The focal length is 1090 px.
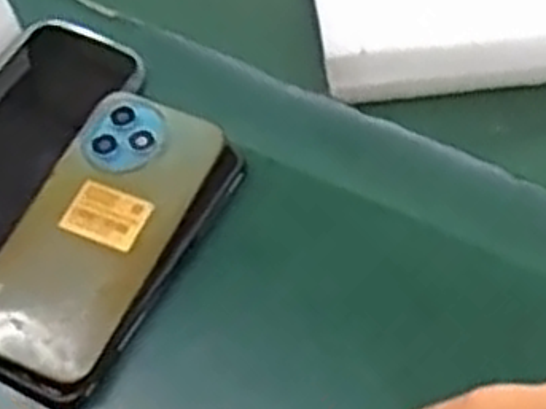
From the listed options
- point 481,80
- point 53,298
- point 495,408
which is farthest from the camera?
point 481,80

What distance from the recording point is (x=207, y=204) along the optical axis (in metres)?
0.580

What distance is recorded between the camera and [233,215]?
584 mm

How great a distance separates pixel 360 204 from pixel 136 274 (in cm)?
12.1

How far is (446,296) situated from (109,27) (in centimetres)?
26.9

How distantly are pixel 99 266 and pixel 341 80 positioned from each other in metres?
0.171

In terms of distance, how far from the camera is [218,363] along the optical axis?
560 mm

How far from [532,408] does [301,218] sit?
283 mm

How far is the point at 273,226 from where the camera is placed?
575 millimetres

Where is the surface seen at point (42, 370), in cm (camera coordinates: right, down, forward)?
(-10.8, 7.7, 53.0)

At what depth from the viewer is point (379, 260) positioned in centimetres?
56.5

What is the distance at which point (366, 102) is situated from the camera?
63.0 cm

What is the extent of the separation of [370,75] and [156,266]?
16.2 cm

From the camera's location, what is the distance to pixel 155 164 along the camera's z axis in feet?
1.921

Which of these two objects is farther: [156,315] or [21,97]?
[21,97]

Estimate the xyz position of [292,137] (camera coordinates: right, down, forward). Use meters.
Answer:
(0.011, -0.038, 0.627)

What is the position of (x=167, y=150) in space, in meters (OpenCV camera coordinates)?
(-0.056, -0.029, 0.591)

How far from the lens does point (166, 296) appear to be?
0.566m

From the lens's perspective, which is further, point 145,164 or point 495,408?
point 145,164

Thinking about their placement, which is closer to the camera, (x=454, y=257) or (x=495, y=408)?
(x=495, y=408)

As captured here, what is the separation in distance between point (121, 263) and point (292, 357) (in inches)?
3.86

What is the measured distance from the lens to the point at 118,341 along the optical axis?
545mm

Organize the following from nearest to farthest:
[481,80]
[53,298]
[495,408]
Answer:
[495,408] < [53,298] < [481,80]
